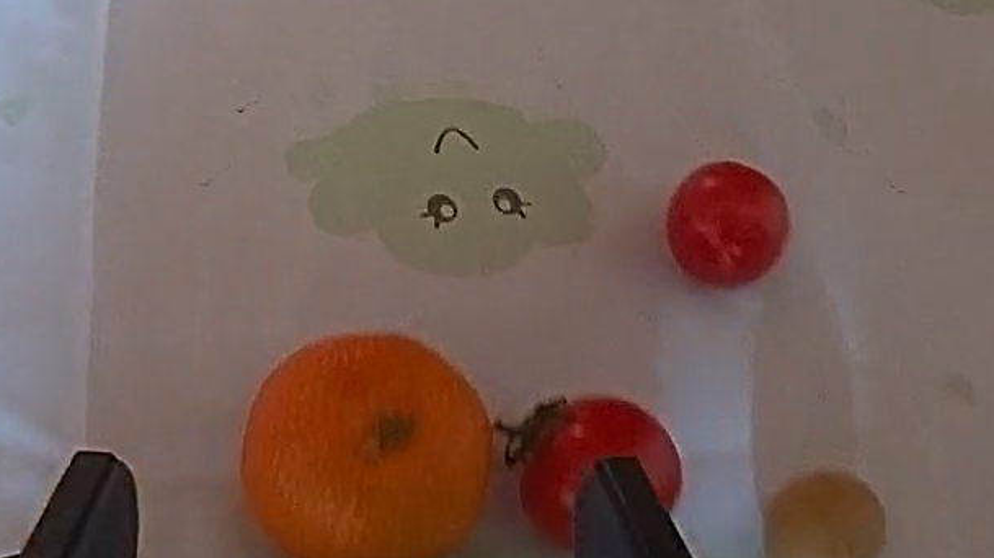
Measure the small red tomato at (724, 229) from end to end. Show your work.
True span ≈ 2.5 cm
Edges: (699, 281), (755, 168)
Span in the image = √((755 − 699)² + (281 − 168)²) = 126 px
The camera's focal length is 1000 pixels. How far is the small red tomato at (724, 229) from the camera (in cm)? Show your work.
Depth = focal length × true span ÷ span in the image = 1000 × 2.5 ÷ 126 = 19.8 cm
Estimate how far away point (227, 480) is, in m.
0.166
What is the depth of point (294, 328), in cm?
18.4
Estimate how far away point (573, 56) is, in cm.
22.9
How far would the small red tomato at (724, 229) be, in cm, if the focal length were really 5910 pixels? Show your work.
Depth = focal length × true span ÷ span in the image = 5910 × 2.5 ÷ 126 = 117.3 cm
